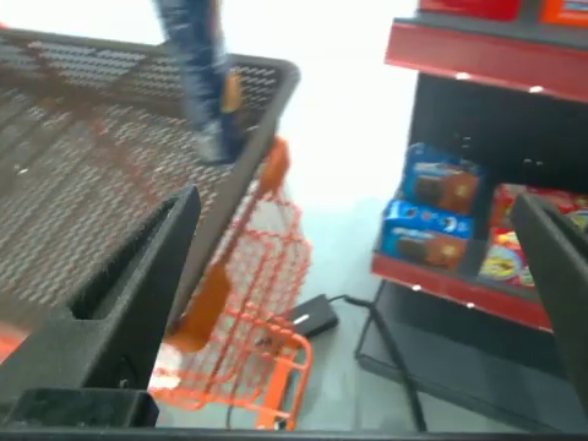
Operator: Which of the spot at column 420, row 418 and the spot at column 562, row 168 is at the front, depth-wise?
Robot: the spot at column 562, row 168
Operator: please estimate depth for the spot at column 25, row 412
Robot: 2.5 inches
Operator: Find the depth of the spot at column 118, row 70.
Robot: 19.9 inches
Operator: How far do you reckon the spot at column 300, row 364 is from the spot at column 118, row 70?
Robot: 26.9 inches
